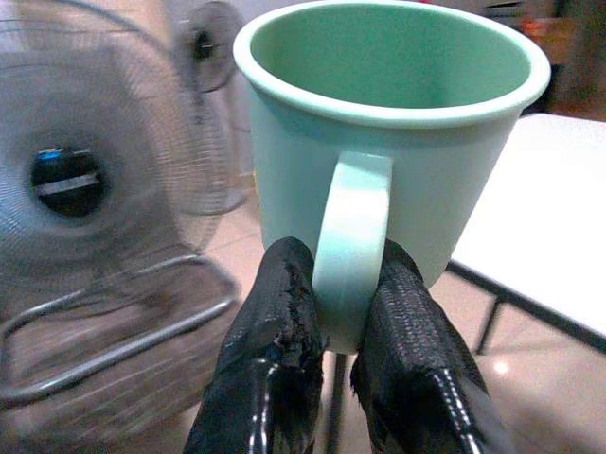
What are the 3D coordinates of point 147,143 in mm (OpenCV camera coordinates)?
(-219, -114, 537)

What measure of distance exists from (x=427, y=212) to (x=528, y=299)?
32.5 centimetres

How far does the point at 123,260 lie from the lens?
0.59 m

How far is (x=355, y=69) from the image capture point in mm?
140

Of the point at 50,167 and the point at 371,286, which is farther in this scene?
the point at 50,167

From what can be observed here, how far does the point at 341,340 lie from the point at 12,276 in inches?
24.59

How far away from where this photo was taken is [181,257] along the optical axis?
2.116 feet

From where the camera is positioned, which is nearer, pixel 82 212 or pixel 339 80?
pixel 339 80

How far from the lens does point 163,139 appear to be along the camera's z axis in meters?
0.55

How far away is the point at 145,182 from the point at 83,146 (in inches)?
3.48

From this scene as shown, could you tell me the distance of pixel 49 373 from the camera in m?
0.59

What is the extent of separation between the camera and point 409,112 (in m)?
0.07

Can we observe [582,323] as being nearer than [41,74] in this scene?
Yes

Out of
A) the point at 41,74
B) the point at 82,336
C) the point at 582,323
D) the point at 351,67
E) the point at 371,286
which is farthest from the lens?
the point at 82,336

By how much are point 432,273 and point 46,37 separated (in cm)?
54.1

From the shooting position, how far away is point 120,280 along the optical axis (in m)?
0.63

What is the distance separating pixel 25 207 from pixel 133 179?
13.4cm

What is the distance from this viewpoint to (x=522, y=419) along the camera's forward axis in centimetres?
88.8

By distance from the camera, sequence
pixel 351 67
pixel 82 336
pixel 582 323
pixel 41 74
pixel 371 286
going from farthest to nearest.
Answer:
pixel 82 336 > pixel 41 74 > pixel 582 323 > pixel 351 67 > pixel 371 286

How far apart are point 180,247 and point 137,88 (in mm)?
249

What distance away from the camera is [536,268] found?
15.54 inches

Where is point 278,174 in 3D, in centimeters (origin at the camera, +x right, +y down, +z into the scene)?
(-0.7, -1.3, 10.3)

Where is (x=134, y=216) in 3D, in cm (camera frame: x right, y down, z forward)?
(-24.4, -1.2, 55.4)
